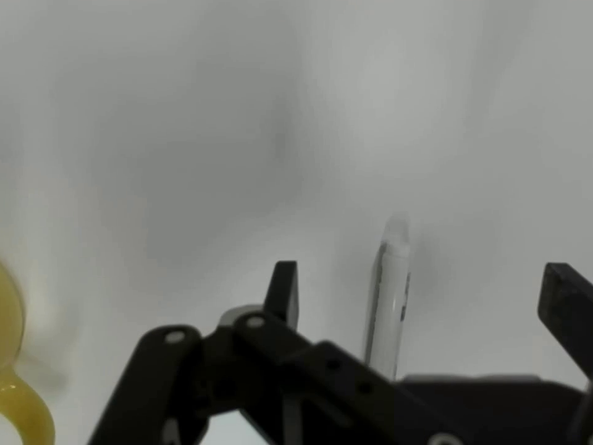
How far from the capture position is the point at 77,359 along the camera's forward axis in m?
0.229

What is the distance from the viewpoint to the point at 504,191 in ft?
0.752

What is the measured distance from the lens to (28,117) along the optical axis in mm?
205

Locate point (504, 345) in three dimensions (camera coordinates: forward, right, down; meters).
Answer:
(0.248, 0.118, 0.070)

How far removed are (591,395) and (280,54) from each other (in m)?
0.179

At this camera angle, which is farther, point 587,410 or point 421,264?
point 421,264

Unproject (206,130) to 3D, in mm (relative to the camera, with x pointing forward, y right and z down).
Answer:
(211, -41, -42)

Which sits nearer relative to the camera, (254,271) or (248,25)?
(248,25)

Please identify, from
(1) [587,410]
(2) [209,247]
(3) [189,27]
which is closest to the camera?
(1) [587,410]

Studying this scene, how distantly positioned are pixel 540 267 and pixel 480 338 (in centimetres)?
5.1

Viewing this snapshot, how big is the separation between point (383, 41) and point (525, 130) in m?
0.087

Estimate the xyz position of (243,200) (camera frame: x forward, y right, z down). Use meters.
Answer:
(0.219, -0.025, -0.010)

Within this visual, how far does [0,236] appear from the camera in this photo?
0.214 m

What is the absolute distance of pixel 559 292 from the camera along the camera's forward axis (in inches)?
5.52

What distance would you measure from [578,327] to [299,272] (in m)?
0.130

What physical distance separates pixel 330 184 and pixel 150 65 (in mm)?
95

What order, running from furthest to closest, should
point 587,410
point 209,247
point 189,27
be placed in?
point 209,247 → point 189,27 → point 587,410

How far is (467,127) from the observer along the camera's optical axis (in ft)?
0.723

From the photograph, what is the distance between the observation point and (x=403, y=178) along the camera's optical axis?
0.733 feet

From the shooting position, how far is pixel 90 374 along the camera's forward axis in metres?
0.231

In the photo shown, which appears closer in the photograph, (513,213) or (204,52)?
(204,52)

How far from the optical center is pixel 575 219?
0.774ft
